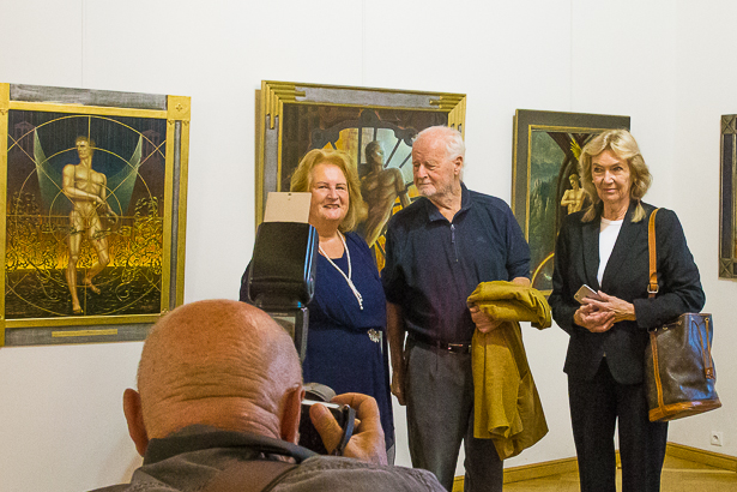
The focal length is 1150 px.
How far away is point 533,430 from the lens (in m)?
4.87

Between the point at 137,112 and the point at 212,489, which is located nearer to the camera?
the point at 212,489

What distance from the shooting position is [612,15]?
7.70 m

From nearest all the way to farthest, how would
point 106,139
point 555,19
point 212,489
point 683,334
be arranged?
point 212,489
point 683,334
point 106,139
point 555,19

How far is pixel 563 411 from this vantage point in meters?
7.69

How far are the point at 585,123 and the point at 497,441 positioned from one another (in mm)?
3200

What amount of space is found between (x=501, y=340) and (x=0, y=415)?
8.45 ft

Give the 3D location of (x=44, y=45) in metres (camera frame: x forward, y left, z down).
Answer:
(5.78, 1.55, -0.96)

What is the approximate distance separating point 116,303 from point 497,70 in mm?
2813

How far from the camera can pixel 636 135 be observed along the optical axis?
7.82 m

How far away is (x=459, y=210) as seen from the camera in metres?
4.99

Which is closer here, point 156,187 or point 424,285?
point 424,285

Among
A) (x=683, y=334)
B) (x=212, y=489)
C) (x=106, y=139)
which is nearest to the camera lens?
(x=212, y=489)

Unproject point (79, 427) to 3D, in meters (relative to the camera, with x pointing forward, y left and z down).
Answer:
(5.93, 1.47, 0.93)

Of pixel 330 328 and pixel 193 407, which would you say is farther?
pixel 330 328

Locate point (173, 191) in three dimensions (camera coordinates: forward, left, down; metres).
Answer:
(5.94, 0.98, -0.27)

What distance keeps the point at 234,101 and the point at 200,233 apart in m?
0.72

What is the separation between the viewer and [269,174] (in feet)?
20.6

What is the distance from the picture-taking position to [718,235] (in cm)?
763

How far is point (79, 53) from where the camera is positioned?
5.86 meters

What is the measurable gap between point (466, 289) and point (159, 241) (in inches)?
71.9

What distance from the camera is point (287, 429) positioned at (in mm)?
1921

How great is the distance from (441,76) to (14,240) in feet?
8.86
